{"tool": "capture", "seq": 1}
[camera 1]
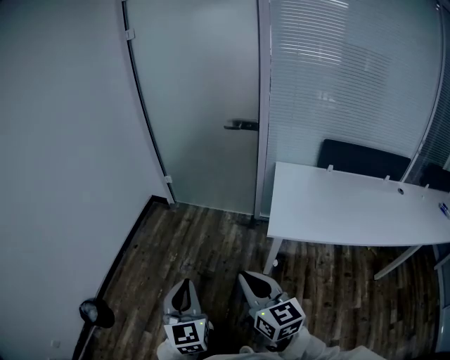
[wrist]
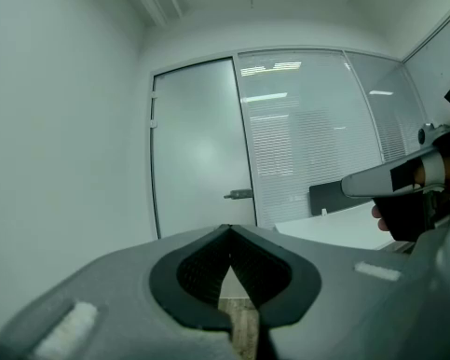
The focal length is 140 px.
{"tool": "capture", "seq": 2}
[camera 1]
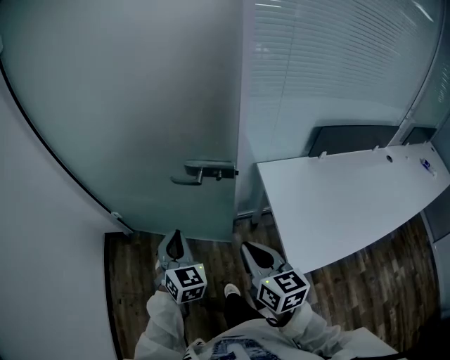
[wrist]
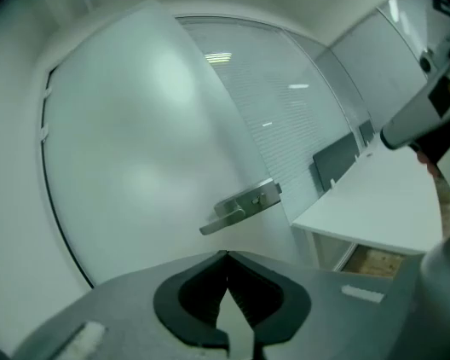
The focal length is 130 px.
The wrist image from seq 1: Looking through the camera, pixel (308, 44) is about 91 cm away.
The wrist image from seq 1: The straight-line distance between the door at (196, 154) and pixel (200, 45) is 119 cm.
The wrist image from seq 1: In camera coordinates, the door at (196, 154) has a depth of 110 cm.
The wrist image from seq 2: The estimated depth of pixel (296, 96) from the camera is 71 cm.
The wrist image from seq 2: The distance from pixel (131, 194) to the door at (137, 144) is 19 cm.
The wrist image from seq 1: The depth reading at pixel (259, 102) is 101 cm.
